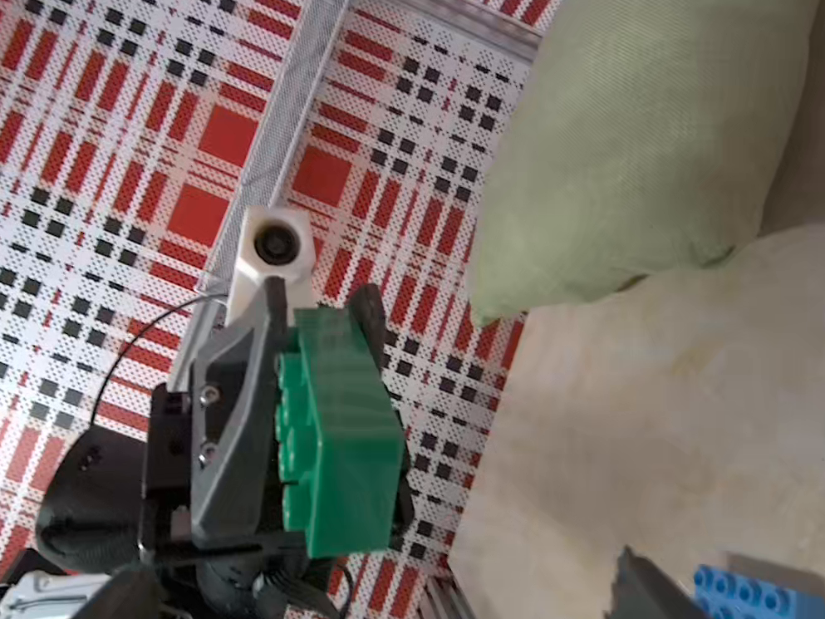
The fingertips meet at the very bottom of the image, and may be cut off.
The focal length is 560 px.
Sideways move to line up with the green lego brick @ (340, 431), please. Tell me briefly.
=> Estimate: 1.0cm left.
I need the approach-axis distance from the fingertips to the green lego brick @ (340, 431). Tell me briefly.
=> Close to 4.4cm.
